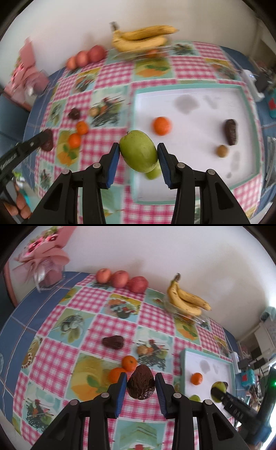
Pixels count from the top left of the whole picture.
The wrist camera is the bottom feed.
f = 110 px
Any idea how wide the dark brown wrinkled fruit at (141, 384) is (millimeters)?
32 millimeters

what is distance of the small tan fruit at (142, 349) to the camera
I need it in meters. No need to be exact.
0.26 meters

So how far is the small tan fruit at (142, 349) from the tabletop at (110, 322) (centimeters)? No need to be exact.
12 centimeters

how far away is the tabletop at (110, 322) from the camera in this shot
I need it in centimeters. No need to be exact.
29 centimeters

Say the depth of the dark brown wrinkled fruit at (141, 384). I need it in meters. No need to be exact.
0.11 meters

